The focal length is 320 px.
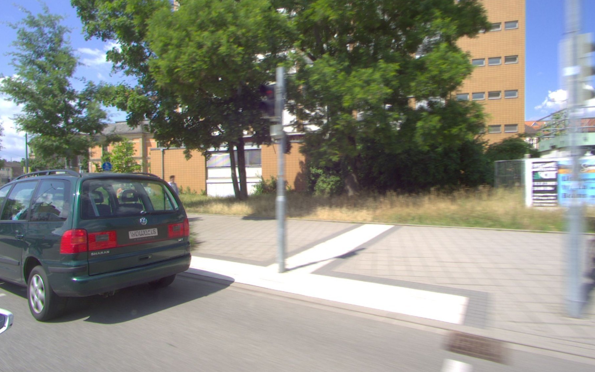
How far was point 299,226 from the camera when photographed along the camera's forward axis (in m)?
10.6

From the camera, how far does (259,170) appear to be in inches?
1167

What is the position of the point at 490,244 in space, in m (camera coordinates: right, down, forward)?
(4.36, 1.26, 7.27)

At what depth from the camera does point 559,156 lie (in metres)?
11.9

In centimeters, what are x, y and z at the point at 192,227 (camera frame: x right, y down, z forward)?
(-139, 53, 430)

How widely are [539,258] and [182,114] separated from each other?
16393 mm

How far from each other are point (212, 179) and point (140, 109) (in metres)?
15.7

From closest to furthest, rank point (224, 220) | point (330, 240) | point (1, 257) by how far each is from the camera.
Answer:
point (1, 257)
point (330, 240)
point (224, 220)

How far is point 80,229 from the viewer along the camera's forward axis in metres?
3.37

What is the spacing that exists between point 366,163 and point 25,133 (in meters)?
20.1

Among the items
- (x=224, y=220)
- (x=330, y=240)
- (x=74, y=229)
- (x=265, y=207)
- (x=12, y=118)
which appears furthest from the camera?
(x=265, y=207)

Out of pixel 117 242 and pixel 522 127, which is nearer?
pixel 117 242

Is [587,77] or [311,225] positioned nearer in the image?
[587,77]

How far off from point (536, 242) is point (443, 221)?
2961 millimetres

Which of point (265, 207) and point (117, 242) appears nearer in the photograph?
point (117, 242)

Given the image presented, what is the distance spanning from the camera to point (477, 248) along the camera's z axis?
6918mm

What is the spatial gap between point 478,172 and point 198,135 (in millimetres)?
15848

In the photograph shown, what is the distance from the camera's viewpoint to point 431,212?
10865 millimetres

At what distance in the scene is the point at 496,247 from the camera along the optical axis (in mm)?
6920

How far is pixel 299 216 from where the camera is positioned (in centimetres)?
1283

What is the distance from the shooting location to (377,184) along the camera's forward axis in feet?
78.0

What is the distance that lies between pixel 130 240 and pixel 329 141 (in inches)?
388

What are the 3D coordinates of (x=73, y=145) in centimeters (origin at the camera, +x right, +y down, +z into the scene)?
(-662, -117, 964)
